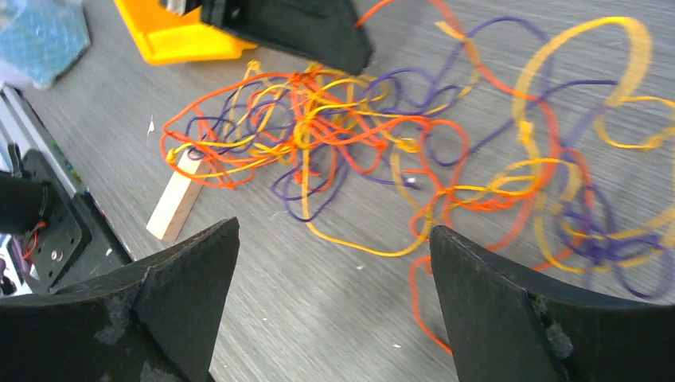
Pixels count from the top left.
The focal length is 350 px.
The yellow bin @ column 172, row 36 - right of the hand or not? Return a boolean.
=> False
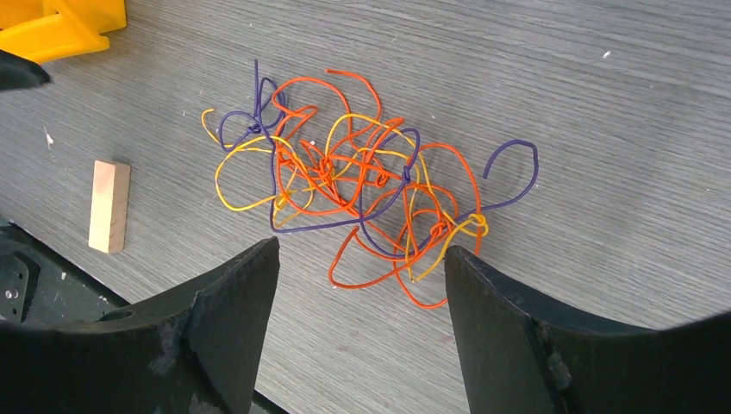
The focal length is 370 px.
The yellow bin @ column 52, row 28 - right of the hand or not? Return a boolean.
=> False
